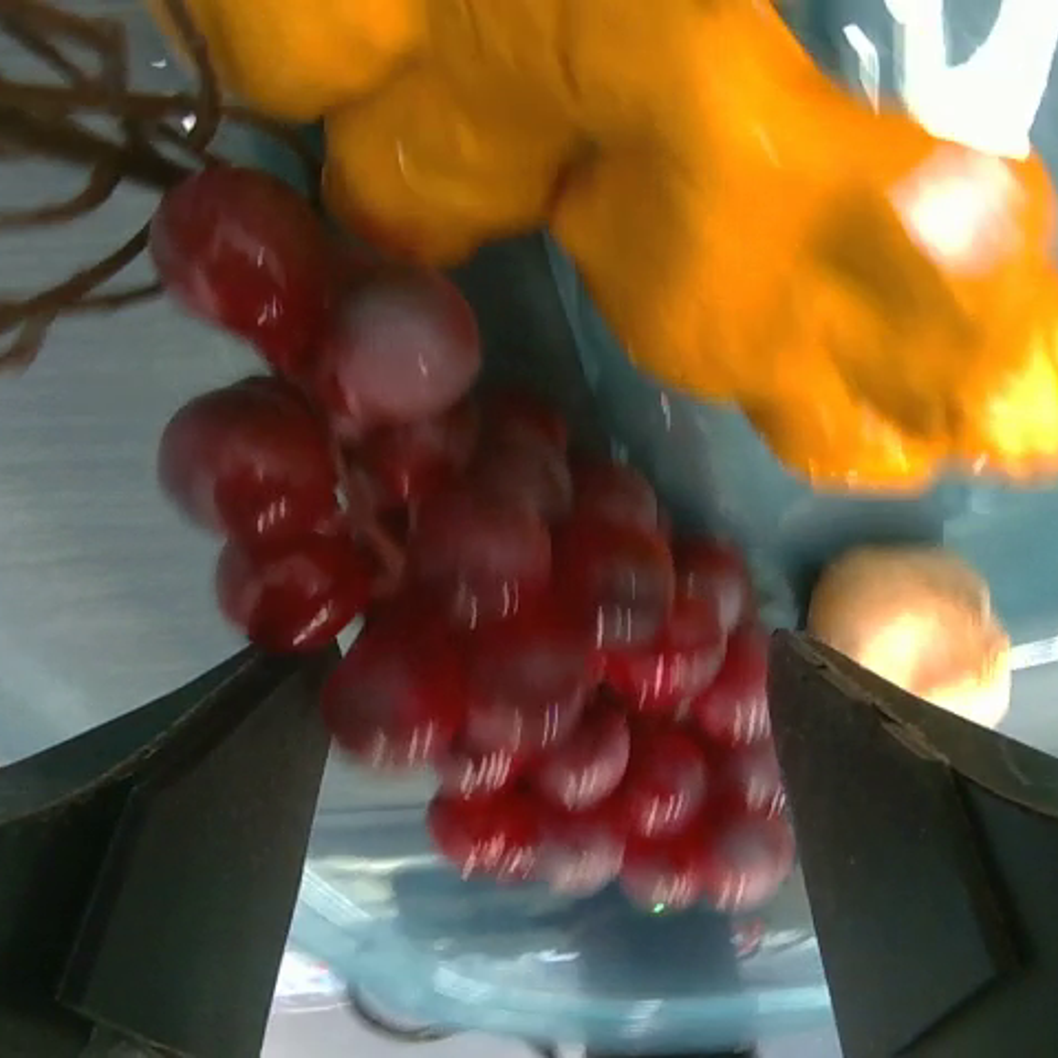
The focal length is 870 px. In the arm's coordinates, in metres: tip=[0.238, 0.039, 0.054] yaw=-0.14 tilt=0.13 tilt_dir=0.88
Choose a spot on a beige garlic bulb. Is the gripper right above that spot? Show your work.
Beige garlic bulb: at (907, 611)
Where the gripper would land: (549, 639)
Error right in the image ≈ 0.076 m
Error up in the image ≈ -0.020 m (measured parallel to the ground, though from here the point appears above the landing spot)
Image right, in the arm's axes = (cos(yaw), sin(yaw)) = (cos(-0.14), sin(-0.14)) = (0.990, -0.140)
Image up, in the arm's axes = (-sin(yaw), cos(yaw)) = (0.140, 0.990)
Move = error right * image right + error up * image up = 0.076 * (0.990, -0.140) + (-0.020) * (0.140, 0.990) = (0.072, -0.030) m
New position = tip + move = (0.238, 0.039) + (0.072, -0.030) = (0.310, 0.009) m
Distance to move = sqrt(0.072^2 + (-0.030)^2) = 0.078 m
Lined up (within 0.02 m)? 0.078 >= 0.02, so no
